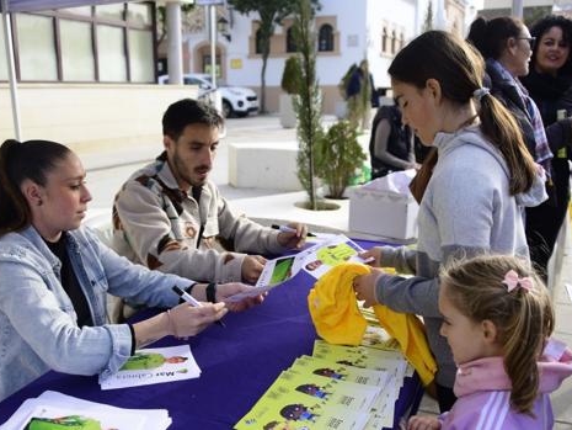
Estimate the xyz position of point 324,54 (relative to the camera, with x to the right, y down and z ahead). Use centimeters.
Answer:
(167, -705, 2497)

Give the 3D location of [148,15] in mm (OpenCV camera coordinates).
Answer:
(-2957, -4273, 11997)

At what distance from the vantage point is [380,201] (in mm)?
4336

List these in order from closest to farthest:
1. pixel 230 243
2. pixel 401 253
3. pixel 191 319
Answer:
pixel 191 319 < pixel 401 253 < pixel 230 243

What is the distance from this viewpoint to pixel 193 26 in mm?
27829

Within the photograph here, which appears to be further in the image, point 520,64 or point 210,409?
point 520,64

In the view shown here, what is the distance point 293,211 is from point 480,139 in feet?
13.9

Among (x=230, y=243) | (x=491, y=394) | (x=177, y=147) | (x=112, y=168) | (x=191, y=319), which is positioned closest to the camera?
(x=491, y=394)

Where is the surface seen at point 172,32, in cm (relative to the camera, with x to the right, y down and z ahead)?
(-254, -409, 1258)

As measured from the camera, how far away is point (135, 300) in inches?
81.3

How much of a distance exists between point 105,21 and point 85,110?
6.67ft

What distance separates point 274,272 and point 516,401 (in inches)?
38.9

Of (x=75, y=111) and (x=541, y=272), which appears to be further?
(x=75, y=111)

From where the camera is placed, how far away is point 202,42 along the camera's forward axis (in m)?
27.8

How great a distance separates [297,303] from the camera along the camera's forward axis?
2028mm

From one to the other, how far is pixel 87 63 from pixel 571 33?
932 centimetres

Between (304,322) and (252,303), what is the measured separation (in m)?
0.23

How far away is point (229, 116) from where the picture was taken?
22757 millimetres

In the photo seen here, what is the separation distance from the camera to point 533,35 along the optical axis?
11.8 feet

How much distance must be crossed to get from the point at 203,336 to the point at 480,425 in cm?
85

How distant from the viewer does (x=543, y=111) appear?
3.44 metres

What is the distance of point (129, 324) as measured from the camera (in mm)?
1727

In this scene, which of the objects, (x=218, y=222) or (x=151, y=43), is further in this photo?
(x=151, y=43)
